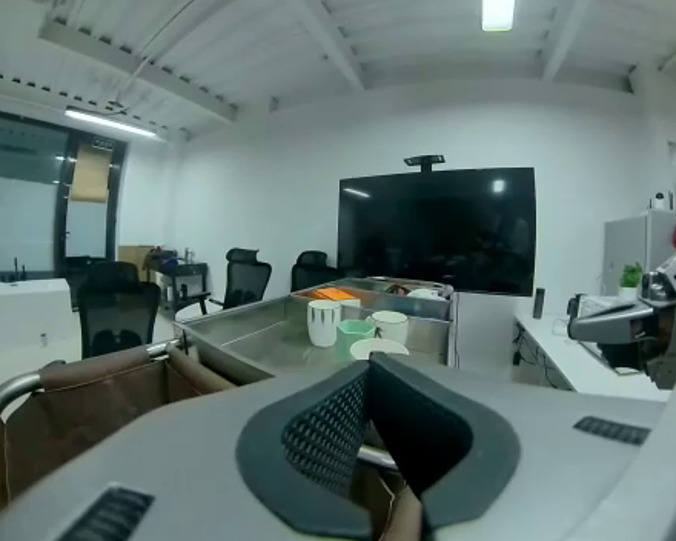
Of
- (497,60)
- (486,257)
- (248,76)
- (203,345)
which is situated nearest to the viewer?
(203,345)

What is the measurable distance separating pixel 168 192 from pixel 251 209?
75.45 inches

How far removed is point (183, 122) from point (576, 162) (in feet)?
15.208

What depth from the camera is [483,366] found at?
159.1cm

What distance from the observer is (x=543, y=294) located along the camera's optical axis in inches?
49.91

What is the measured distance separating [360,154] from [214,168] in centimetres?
209.5

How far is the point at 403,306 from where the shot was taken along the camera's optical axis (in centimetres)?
72.9

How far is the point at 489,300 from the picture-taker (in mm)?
1520

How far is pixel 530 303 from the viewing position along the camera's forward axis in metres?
1.379

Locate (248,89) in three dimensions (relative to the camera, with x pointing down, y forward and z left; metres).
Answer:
(-2.000, 2.121, 1.085)

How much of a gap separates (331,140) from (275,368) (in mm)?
2124

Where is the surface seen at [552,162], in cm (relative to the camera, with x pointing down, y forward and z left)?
(-79.0, 119.8, -161.2)

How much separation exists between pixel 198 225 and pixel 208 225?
233 mm

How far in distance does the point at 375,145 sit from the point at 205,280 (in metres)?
2.677

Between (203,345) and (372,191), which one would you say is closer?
(203,345)

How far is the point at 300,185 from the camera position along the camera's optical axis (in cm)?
218.6

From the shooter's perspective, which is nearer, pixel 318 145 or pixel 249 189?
pixel 318 145

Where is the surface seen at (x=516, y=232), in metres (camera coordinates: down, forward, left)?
(-0.178, 0.991, -0.931)

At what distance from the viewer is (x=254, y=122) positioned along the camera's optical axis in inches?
95.46

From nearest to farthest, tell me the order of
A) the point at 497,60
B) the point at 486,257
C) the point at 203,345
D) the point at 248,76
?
1. the point at 203,345
2. the point at 486,257
3. the point at 497,60
4. the point at 248,76

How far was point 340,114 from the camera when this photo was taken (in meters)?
1.937

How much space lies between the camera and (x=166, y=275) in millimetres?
2670

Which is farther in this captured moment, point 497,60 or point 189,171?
point 189,171
